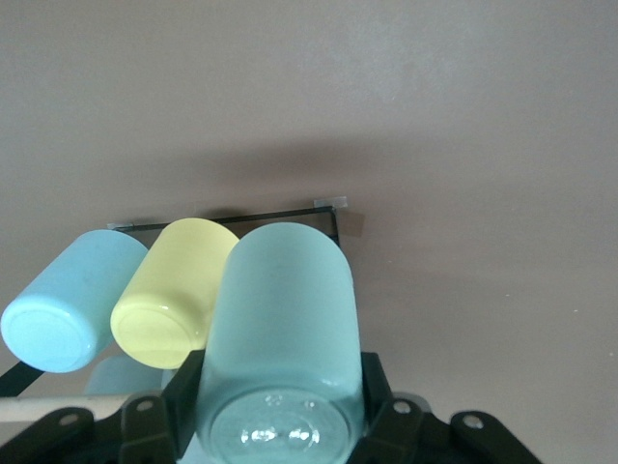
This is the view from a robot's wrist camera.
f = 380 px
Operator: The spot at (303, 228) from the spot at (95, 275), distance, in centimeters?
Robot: Approx. 15.1 centimeters.
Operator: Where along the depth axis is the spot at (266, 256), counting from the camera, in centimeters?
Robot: Approx. 16.3 centimeters.
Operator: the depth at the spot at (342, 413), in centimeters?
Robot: Approx. 11.4 centimeters.
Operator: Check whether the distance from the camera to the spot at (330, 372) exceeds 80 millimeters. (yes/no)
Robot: Yes.
